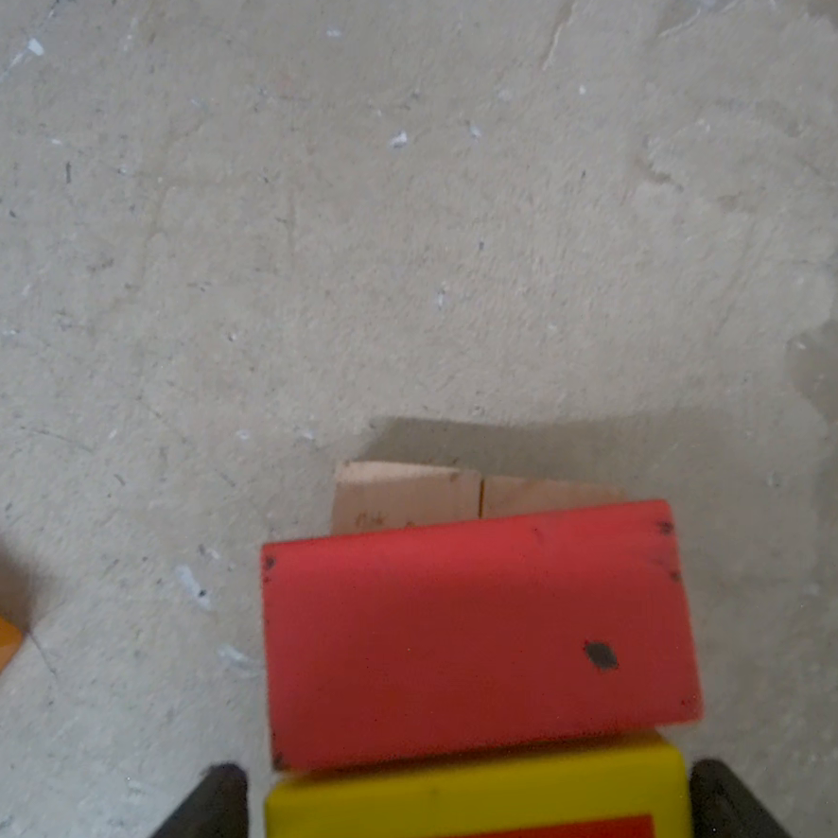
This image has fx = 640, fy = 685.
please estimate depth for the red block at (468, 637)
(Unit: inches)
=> 3.5 in
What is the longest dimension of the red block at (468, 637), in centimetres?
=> 5.9 cm
